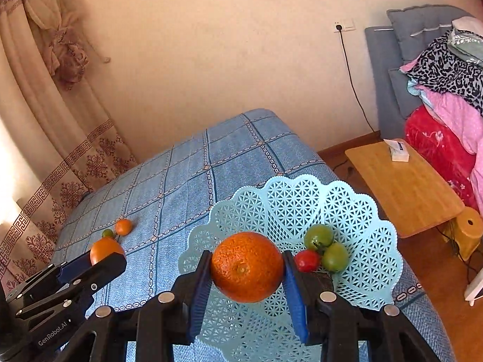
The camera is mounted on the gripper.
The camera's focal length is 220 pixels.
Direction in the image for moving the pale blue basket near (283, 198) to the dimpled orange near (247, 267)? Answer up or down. Down
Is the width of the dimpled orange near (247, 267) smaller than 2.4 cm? Nope
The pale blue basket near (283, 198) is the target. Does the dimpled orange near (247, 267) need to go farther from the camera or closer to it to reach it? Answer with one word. Farther
